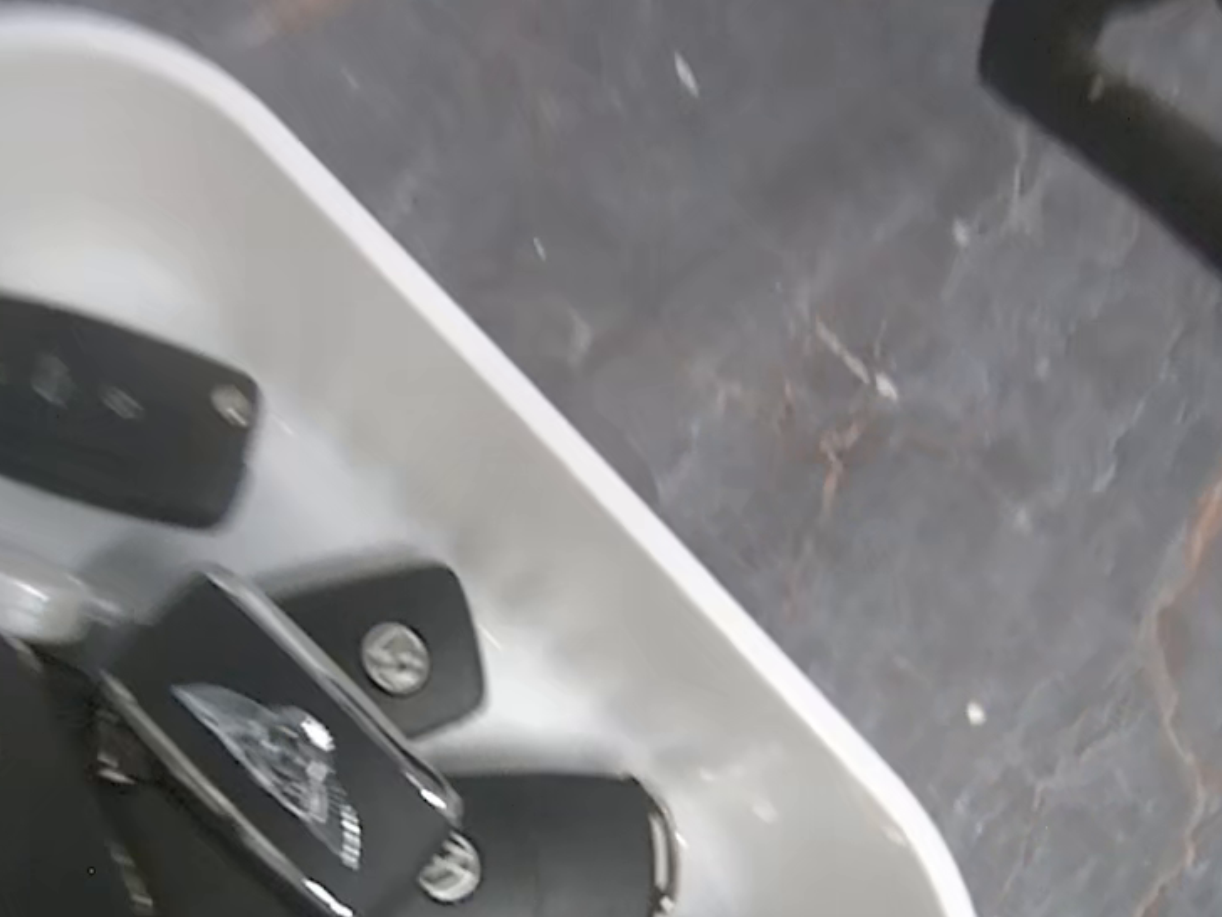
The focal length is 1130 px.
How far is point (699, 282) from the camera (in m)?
0.277
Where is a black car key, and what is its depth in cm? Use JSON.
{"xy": [62, 400], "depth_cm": 22.1}
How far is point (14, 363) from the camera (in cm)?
22.1
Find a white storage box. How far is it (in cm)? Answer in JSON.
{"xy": [108, 141], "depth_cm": 20.8}
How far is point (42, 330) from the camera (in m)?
0.224
